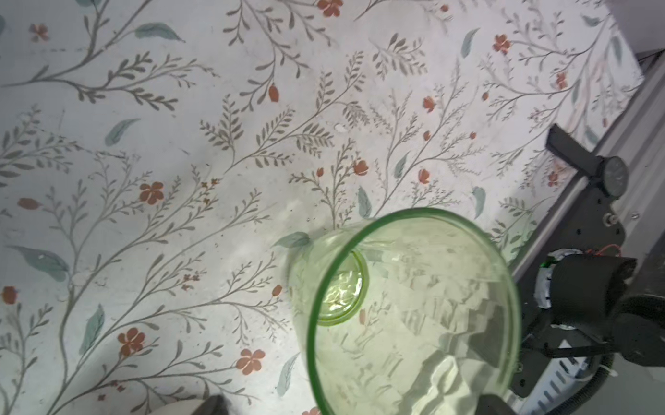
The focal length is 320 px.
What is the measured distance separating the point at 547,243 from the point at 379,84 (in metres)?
0.21

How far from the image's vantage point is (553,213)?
0.30 m

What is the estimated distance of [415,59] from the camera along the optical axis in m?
0.27

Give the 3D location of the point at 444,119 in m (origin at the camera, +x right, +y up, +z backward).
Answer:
(0.097, 0.070, -0.276)

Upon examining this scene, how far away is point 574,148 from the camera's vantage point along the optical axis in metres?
0.31

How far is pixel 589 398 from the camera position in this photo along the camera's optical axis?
28.6cm

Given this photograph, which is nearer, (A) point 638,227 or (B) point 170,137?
(B) point 170,137

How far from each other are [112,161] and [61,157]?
0.03 meters

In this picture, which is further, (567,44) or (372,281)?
(567,44)

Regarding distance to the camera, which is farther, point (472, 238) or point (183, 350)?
point (183, 350)

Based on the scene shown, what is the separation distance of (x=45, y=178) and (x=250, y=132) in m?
0.12

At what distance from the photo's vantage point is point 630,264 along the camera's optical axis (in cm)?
23.0

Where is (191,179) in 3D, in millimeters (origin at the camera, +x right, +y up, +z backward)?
(-92, 17, -223)

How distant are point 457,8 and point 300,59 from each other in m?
0.15

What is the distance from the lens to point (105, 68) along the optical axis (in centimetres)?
21.5

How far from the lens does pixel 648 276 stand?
18.8 cm

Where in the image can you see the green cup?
(412, 338)

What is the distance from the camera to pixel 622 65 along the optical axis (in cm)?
33.9
